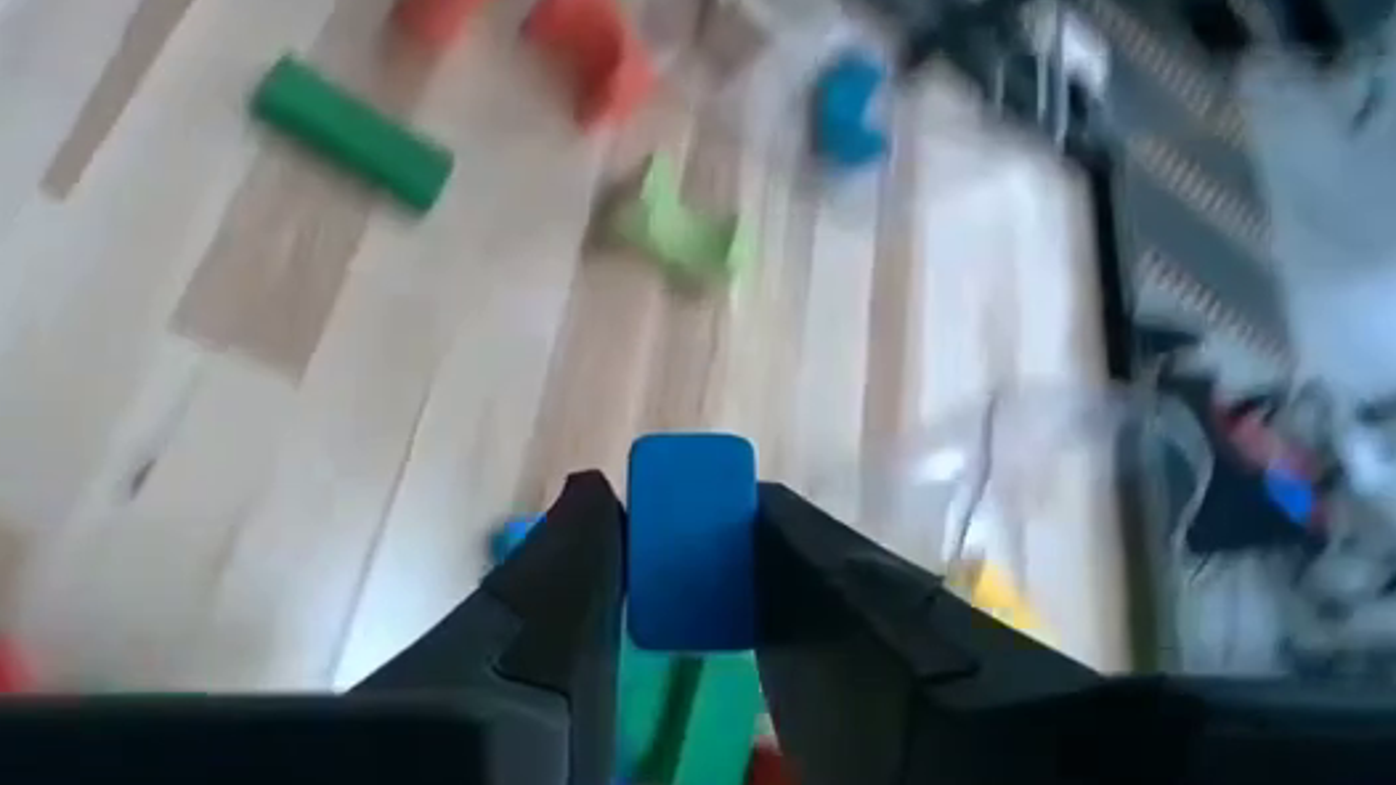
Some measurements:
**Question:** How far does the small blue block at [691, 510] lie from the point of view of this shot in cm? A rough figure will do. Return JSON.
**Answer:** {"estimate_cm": 10}

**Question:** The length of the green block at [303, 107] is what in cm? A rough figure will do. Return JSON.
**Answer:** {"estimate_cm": 7}

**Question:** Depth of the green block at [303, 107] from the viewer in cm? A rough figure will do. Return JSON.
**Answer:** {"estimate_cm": 31}

